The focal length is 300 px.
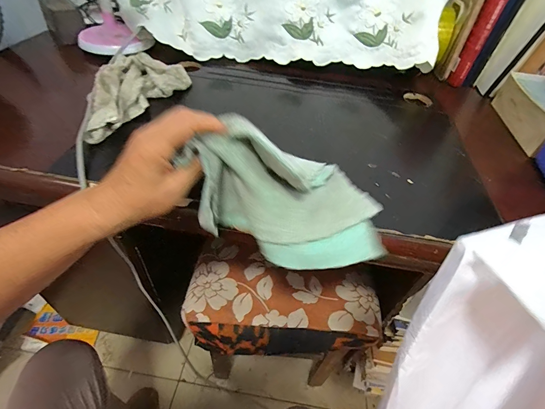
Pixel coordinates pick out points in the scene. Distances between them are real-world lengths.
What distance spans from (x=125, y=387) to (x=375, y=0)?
1115 mm

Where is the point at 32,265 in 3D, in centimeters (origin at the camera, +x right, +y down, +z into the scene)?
(-21.1, 5.3, 26.4)

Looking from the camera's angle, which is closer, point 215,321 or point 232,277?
point 215,321

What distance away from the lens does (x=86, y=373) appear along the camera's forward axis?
508 mm

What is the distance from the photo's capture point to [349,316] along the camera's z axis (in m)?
0.550

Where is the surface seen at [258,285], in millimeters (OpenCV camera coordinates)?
(-27, 157, 582)

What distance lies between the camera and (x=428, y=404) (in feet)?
0.753

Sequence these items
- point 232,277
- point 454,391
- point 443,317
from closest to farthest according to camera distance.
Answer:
1. point 443,317
2. point 454,391
3. point 232,277

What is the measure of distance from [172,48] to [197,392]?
87.2 centimetres

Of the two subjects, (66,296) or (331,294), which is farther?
(66,296)

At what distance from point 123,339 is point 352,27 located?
101.6 cm

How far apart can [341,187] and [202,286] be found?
34.8 centimetres

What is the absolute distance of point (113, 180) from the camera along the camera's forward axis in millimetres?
270

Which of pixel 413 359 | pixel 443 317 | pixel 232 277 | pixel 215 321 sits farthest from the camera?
pixel 232 277

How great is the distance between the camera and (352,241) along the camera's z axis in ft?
1.045

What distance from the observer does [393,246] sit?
324mm

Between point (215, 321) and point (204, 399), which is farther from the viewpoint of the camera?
point (204, 399)

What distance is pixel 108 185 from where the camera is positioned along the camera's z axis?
0.269 m

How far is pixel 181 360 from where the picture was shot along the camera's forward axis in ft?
2.900

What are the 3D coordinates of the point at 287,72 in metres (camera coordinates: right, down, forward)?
(0.031, -0.272, 0.617)

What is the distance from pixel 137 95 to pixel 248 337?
1.461 feet

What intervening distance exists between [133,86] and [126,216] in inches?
10.91

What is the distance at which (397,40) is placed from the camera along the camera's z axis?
0.563 meters
